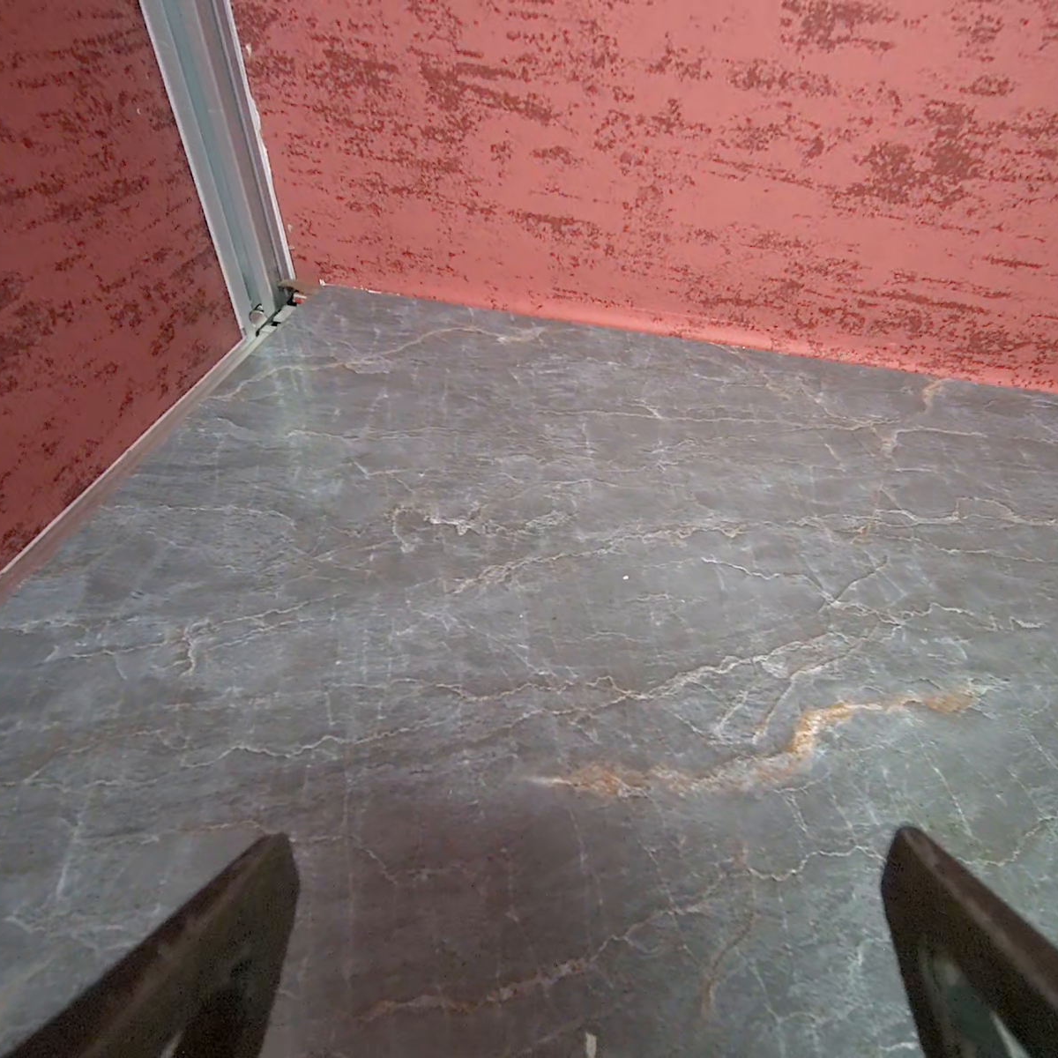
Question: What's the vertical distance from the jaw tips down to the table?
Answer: Approximately 3.7 inches.

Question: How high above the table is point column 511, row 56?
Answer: Approximately 5.2 inches.

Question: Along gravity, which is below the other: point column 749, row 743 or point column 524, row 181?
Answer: Point column 749, row 743.

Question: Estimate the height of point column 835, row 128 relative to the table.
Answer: Approximately 4.7 inches.

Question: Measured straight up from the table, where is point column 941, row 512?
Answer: Approximately 0.0 inches.

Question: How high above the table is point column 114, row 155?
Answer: Approximately 3.3 inches.

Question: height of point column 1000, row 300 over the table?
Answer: Approximately 1.6 inches.

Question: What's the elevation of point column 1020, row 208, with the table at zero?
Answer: Approximately 3.7 inches.

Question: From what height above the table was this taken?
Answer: Approximately 7.7 inches.

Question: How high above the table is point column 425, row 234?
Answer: Approximately 1.1 inches.

